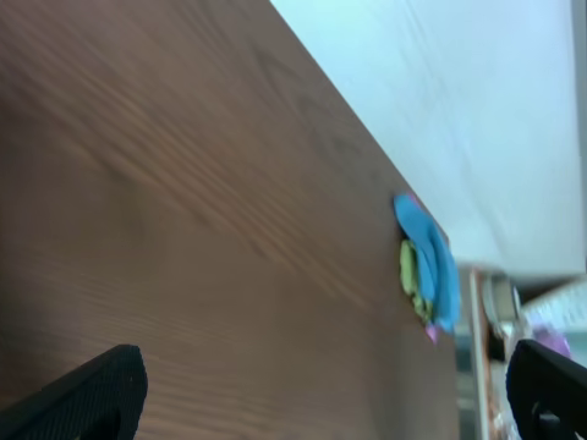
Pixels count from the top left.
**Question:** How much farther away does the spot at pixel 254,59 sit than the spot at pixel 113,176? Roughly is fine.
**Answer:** around 7 inches

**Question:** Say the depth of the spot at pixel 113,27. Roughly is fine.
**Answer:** around 13 inches

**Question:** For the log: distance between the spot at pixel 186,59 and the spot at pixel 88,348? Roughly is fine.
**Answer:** around 11 inches

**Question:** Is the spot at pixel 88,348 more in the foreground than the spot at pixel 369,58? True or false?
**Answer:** true

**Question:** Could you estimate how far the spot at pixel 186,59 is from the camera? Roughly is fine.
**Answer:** around 16 inches

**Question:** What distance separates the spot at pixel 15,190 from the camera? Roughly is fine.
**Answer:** around 10 inches

